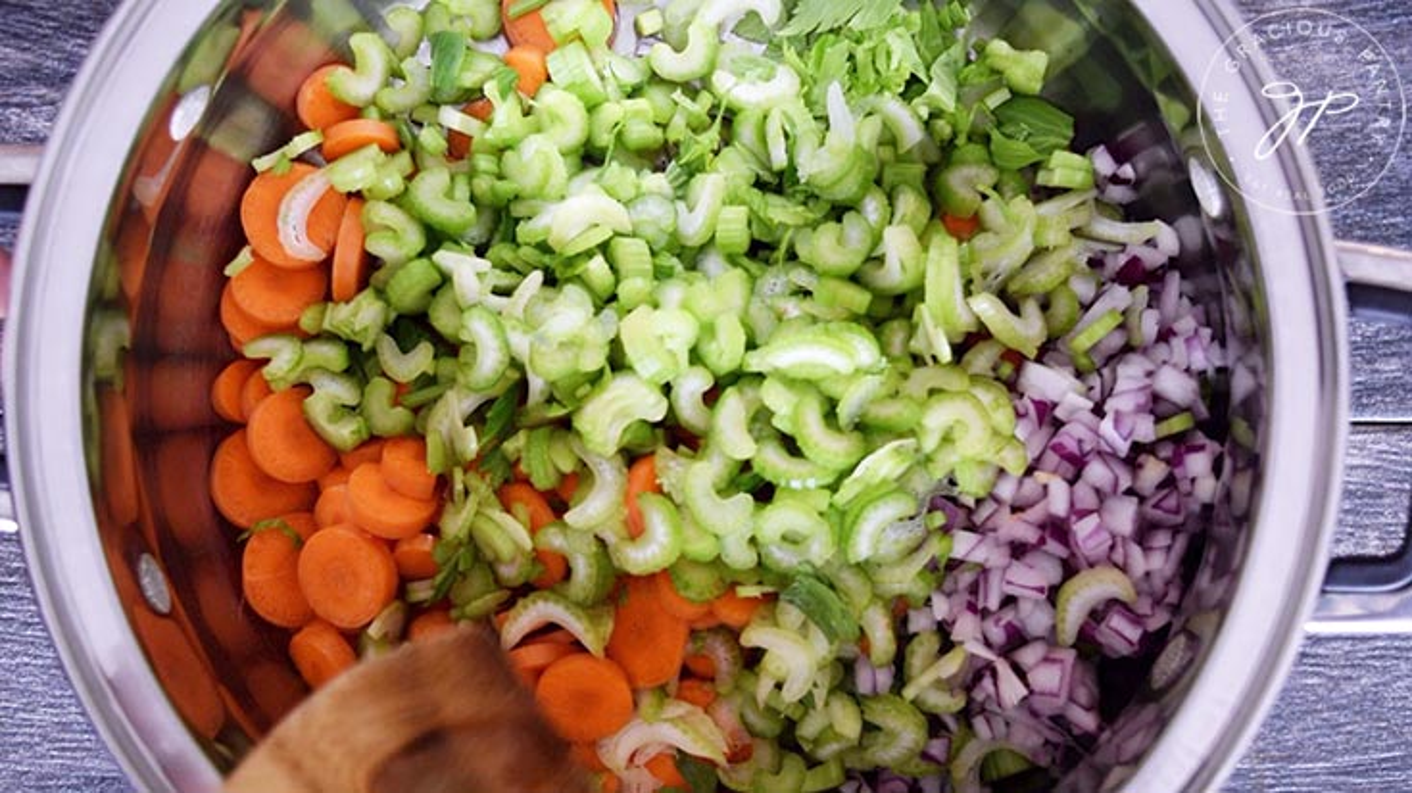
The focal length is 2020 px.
Prompt: Measure the sliced carrot located at <277, 571> for me, longest side. Reply in plain English.
Response: I make the sliced carrot located at <277, 571> about 2.3 centimetres.

Prompt: Checking: how far is the sliced carrot located at <277, 571> from my camera right now? Reply in plain English.
Response: Maybe 44.7 centimetres.

